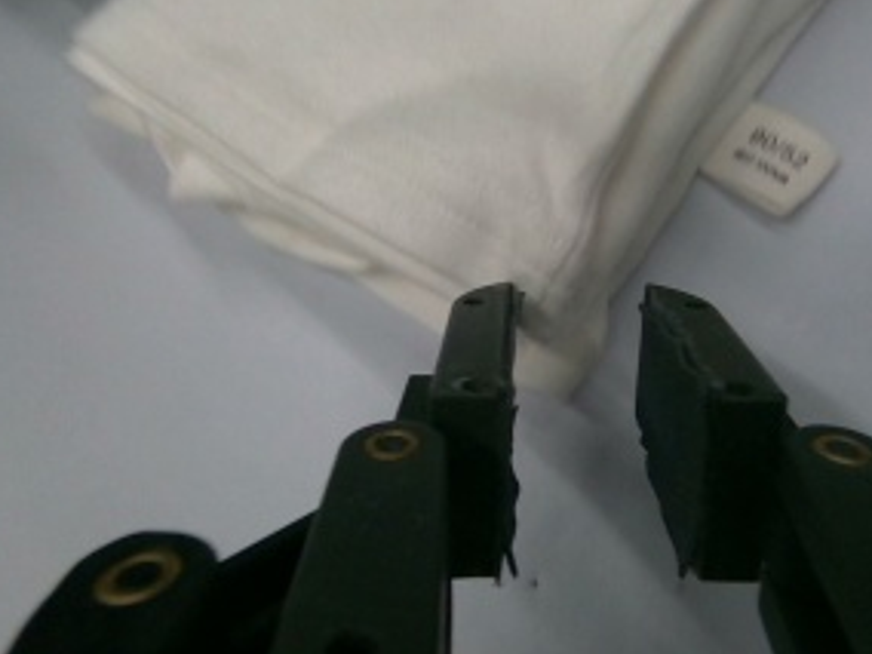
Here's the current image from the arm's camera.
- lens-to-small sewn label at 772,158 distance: 5.4 in
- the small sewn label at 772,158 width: 0.8 in
